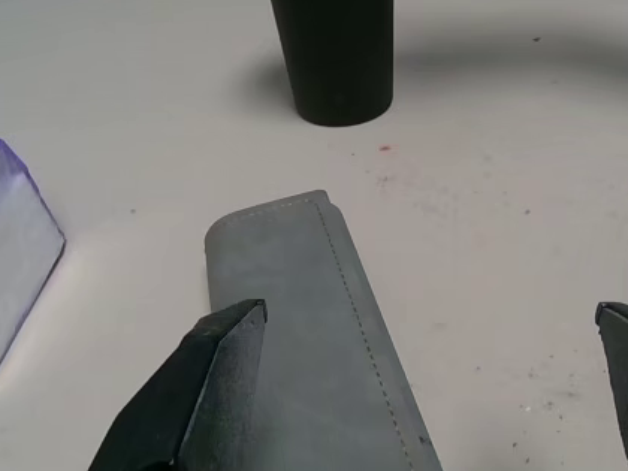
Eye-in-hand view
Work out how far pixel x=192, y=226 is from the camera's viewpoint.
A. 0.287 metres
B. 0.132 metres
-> A
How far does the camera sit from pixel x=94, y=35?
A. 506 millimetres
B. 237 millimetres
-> A
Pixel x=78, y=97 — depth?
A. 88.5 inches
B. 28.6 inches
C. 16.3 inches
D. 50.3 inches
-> C
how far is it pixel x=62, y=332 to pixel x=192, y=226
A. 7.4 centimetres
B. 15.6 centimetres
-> A
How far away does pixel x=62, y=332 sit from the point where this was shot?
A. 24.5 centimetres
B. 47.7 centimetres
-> A
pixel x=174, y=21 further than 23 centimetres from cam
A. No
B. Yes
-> B
